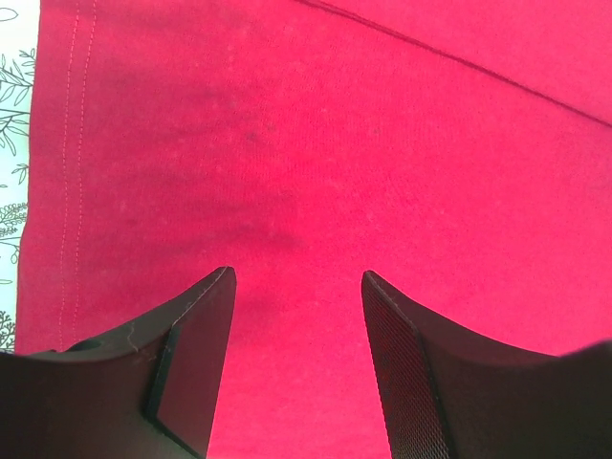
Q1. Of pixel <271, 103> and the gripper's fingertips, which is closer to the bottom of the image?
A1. The gripper's fingertips.

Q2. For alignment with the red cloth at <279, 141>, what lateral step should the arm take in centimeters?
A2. 0.8 centimeters left.

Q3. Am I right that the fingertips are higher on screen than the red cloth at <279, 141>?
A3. No.

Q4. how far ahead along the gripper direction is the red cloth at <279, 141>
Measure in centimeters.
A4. Roughly 6.6 centimeters.

